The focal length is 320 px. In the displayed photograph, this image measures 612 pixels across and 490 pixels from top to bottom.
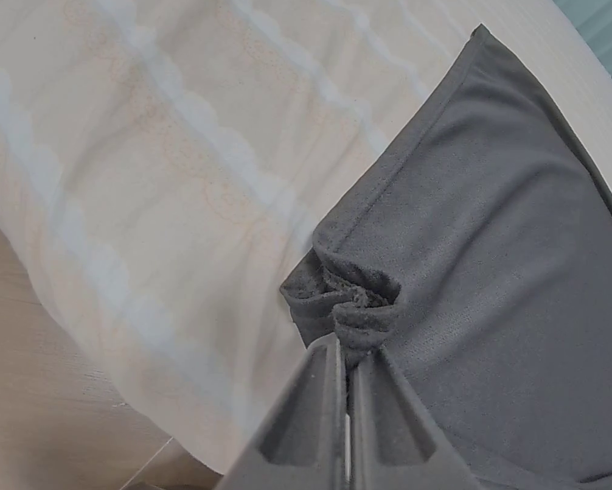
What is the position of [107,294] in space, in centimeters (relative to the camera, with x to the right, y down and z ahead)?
(-8.0, 2.2, 12.0)

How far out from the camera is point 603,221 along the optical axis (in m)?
0.292

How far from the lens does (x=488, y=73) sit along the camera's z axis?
260 millimetres

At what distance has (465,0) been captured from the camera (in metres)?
0.309

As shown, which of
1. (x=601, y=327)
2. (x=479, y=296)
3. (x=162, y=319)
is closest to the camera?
(x=162, y=319)

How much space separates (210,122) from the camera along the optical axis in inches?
5.71

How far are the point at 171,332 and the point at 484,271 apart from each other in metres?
0.177

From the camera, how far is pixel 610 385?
224 mm

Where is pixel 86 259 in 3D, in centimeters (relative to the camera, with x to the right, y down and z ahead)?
(-8.9, 0.9, 11.9)

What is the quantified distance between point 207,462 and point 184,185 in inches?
5.18

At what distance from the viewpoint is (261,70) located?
162 millimetres

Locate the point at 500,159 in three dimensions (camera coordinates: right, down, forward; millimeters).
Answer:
(161, -66, 225)

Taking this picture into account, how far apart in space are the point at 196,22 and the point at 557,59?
2.122 feet

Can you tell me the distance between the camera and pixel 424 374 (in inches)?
5.90

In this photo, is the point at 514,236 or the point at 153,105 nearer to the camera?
the point at 153,105

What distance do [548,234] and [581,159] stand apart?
0.187 meters

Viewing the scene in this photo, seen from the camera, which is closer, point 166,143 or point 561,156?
point 166,143

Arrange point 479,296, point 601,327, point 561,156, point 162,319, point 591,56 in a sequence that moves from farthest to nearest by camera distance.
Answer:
point 591,56 → point 561,156 → point 601,327 → point 479,296 → point 162,319

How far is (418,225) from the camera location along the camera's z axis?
17.8 cm

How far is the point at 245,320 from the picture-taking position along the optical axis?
0.443 ft

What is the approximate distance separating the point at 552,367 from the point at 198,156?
27.1 centimetres

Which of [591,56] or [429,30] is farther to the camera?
[591,56]

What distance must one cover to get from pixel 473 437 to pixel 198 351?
14.8cm
